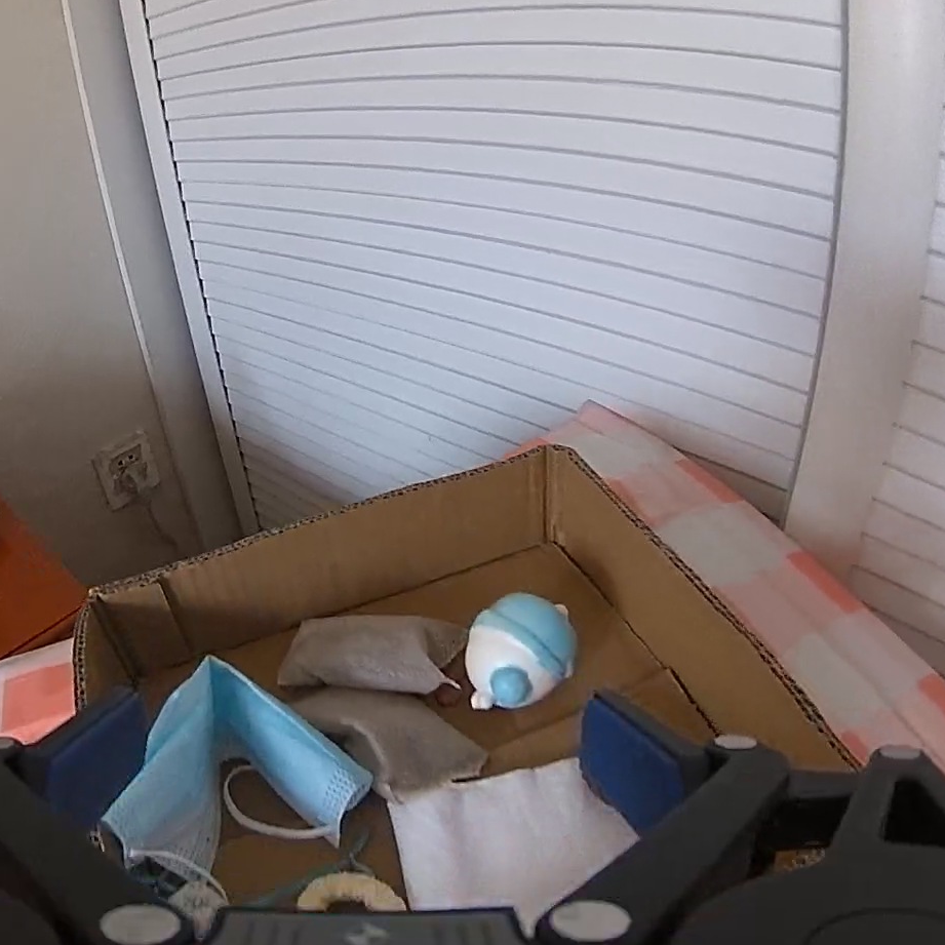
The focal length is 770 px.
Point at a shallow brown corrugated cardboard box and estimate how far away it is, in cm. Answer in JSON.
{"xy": [536, 521], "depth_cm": 41.3}
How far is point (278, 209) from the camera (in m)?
0.714
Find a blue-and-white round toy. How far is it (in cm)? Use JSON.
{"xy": [524, 646], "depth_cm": 30.9}
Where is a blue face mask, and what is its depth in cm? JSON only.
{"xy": [217, 716], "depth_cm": 30.5}
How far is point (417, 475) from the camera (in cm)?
77.8
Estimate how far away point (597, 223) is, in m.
0.469
